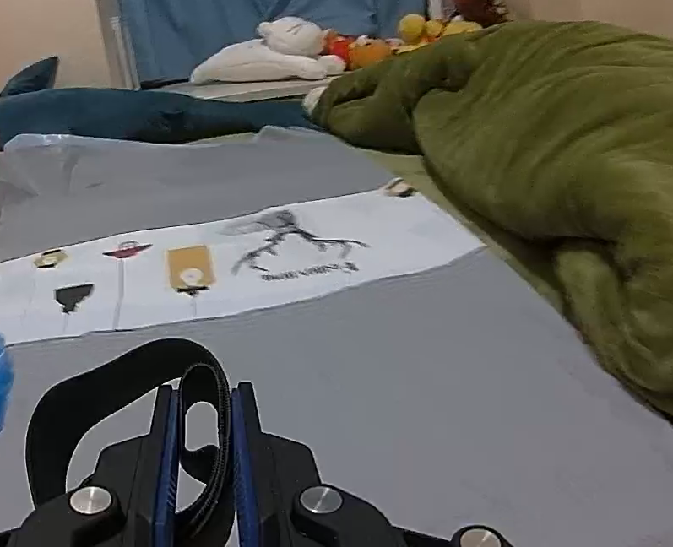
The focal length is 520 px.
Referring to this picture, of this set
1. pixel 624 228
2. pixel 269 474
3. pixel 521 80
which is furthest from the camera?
pixel 521 80

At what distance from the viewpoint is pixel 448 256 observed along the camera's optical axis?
2.185 feet

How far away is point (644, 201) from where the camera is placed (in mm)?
383

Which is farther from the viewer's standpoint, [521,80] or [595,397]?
[521,80]

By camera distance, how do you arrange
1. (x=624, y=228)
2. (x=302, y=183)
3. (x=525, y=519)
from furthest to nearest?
(x=302, y=183) > (x=624, y=228) > (x=525, y=519)

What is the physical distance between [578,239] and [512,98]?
0.304 metres

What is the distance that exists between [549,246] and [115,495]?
62.3 centimetres

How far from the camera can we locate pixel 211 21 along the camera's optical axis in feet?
6.308

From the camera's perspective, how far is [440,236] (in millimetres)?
715

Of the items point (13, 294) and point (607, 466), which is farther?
point (13, 294)

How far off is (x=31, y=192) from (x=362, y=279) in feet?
2.875

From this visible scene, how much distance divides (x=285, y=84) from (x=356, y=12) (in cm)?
61.5

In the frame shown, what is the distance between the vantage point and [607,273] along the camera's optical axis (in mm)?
440

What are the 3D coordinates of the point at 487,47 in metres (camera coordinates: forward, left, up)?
(0.913, -0.314, 0.426)

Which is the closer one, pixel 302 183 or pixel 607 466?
pixel 607 466

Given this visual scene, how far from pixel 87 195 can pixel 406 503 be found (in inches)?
38.25

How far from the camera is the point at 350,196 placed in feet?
2.937

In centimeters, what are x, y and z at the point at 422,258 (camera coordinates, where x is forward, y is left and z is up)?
(67.1, -11.3, 1.9)

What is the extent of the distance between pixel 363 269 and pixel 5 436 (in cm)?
46.2

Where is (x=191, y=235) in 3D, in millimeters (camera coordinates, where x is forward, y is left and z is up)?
(799, 229, 62)

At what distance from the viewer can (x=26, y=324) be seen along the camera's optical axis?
563 millimetres

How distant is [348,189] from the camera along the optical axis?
937mm

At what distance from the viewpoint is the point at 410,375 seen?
472 mm
